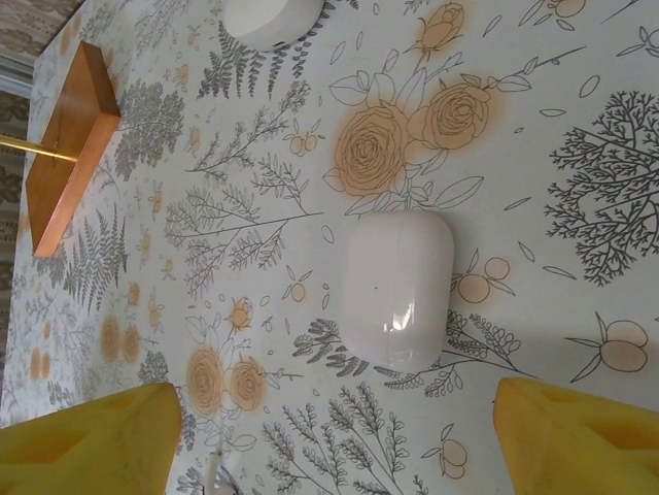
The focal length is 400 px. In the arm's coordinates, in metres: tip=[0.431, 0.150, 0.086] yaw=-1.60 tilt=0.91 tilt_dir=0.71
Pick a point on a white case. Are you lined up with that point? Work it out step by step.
White case: pixel (396, 289)
Where the gripper would land if lowered vertically: (462, 369)
Offset right in the picture ~ -0.012 m
Offset up in the picture ~ 0.029 m
Picture right, in the arm's axes = (cos(yaw), sin(yaw)) = (cos(-1.60), sin(-1.60)) = (-0.029, -1.000)
Picture up, in the arm's axes = (-sin(yaw), cos(yaw)) = (1.000, -0.029)
Move = offset right * picture right + offset up * picture up = -0.012 * (-0.029, -1.000) + 0.029 * (1.000, -0.029) = (0.029, 0.011) m
Goal = tip + move = (0.431, 0.150) + (0.029, 0.011) = (0.460, 0.161) m
Distance to move = sqrt(0.029**2 + 0.011**2) = 0.031 m
Lined up (within 0.02 m)? 0.031 >= 0.02, so no
